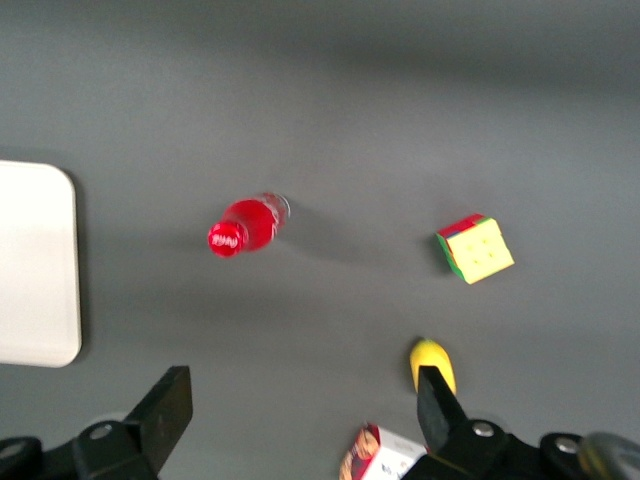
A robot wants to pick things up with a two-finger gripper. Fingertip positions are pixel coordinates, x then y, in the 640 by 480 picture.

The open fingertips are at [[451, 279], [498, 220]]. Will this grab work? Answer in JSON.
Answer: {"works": true}

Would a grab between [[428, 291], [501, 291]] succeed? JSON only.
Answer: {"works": false, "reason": "misses"}

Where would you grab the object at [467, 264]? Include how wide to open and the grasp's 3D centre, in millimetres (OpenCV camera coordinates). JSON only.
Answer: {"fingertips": [[436, 254], [501, 231]], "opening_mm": 82, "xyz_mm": [172, 3, 458]}

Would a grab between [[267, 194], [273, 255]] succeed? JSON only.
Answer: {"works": false, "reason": "misses"}

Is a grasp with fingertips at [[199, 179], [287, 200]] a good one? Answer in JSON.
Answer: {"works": false, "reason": "misses"}

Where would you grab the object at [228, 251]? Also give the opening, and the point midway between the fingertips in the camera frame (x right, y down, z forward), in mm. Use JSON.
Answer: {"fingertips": [[233, 270], [243, 193]], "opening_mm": 68, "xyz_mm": [-73, -7, 329]}

